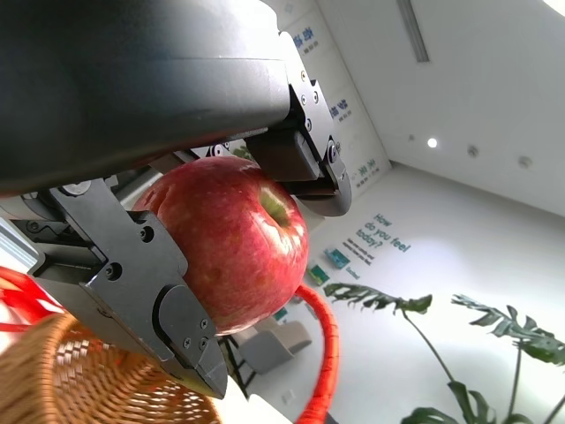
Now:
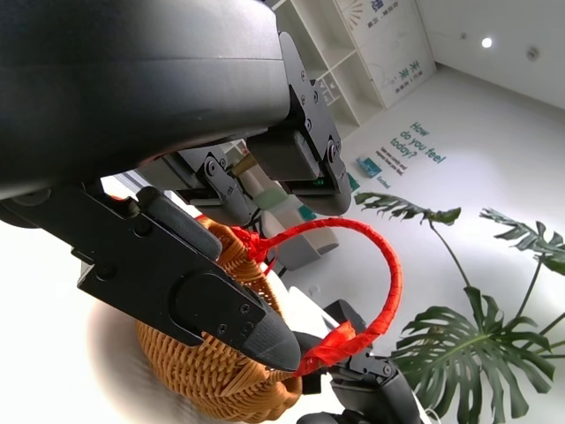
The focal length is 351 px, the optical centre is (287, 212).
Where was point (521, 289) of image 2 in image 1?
[507, 381]
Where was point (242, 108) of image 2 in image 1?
on the gripper
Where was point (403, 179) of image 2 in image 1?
[372, 269]
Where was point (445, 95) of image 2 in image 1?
[402, 189]
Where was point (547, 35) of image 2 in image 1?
[482, 136]
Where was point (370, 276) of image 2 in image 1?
[347, 375]
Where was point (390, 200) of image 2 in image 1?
[360, 290]
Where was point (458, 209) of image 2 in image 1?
[429, 297]
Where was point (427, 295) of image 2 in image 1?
[410, 394]
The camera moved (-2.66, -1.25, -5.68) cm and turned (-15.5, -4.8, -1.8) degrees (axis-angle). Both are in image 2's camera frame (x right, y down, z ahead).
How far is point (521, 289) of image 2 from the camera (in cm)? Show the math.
In image 1: (507, 381)
Lens distortion: small
With the camera's turn undone = (507, 381) rotated by (15.5, 4.8, 1.8) degrees = (524, 288)
Disparity in x = 524 − 521 = 3 px, too small to triangulate
Depth by eye ≈ 238.8 cm
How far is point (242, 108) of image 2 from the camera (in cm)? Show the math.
In image 1: it moves with the camera, so can't triangulate
Depth by eye ≈ 7.7 cm
